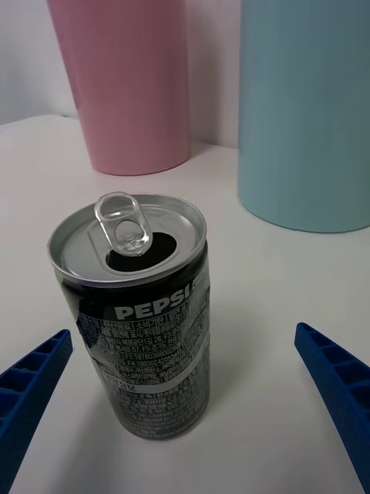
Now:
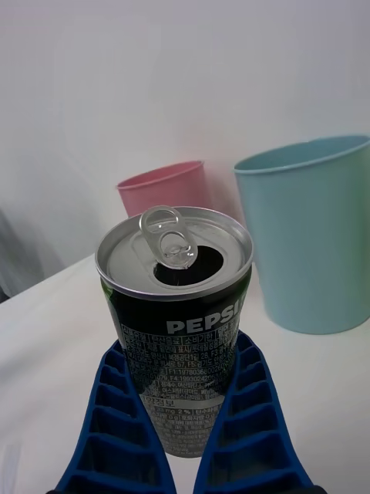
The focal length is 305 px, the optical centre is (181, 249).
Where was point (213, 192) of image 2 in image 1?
[191, 25]
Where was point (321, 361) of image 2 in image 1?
[311, 261]
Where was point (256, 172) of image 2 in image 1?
out of view
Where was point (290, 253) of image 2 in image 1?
[309, 78]
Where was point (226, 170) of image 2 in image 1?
out of view
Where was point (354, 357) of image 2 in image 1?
[359, 260]
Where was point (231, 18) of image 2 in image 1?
out of view
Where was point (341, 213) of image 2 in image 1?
out of view
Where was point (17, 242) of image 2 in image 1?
out of view
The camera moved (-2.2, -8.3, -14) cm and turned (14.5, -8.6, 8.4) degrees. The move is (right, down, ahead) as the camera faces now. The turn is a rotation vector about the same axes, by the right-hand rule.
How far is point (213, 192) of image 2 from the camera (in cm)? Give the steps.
Same point in image 1: (191, 25)
Lens distortion: too large to triangulate
Estimated depth ≈ 60.7 cm
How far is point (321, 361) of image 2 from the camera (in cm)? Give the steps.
Same point in image 1: (311, 261)
Lens distortion: small
Corrected for the turn = (311, 261) rotated by (-14.5, 8.6, -8.4) degrees = (382, 319)
Parallax in x = 382 − 321 = 61 px
Pixels from centre = 382 − 181 = 201 px
Depth = (focal length × move right − pixels from centre × move ahead) ÷ parallax = (305 × (-2.2) − 201 × (-14)) ÷ 61 = (-671 − (-2814)) ÷ 61 = 2143 ÷ 61 = 35.1 cm
